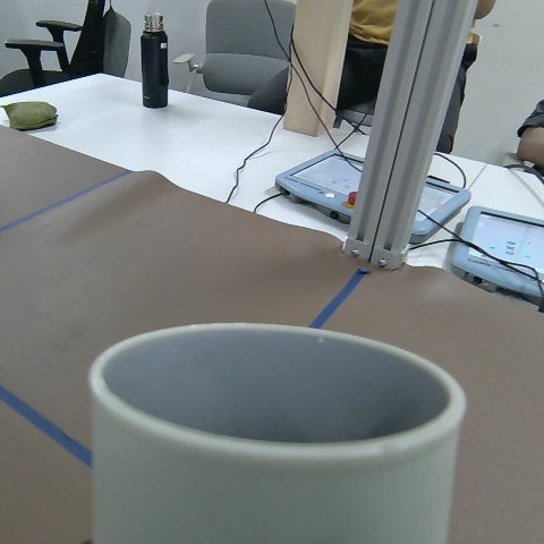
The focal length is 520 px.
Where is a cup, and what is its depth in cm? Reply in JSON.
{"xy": [349, 456], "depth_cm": 10.0}
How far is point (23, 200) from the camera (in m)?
0.72
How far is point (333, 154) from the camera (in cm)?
108.9
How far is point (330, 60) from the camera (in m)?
1.19
